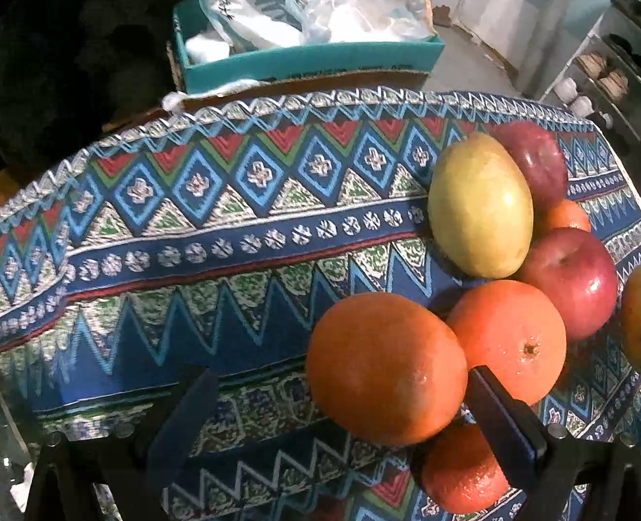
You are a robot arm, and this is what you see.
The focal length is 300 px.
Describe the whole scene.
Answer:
Several fruits, including orange citrus, red apples and a smooth yellow fruit, sit together on a blue patterned cloth with zigzags and diamonds. Two black gripper fingers reach in from the bottom of the view. Behind the cloth are a teal box holding plastic bags and, at the upper right, a rack with shoes.
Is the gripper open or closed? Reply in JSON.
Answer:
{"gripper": "open"}
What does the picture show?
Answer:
A black gripper is positioned over a patterned blue cloth with a group of fruits on its right side.
How far from the camera would you say the red apple near [568, 282] is in meters? Just the number.
Answer:
0.118
Give me the range from the camera to the large orange near [385, 366]. (in meters) Just the number.
Answer:
0.083
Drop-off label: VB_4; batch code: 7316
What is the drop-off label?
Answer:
The drop-off label is VB_4.
Depth check: is the surface at [454, 96] in front of the small tangerine near [464, 470] from the camera's point of view?
Answer:
No.
Of the teal box near [307, 64] and the yellow mango near [481, 207], which has the smaller depth?
Answer:
yellow mango
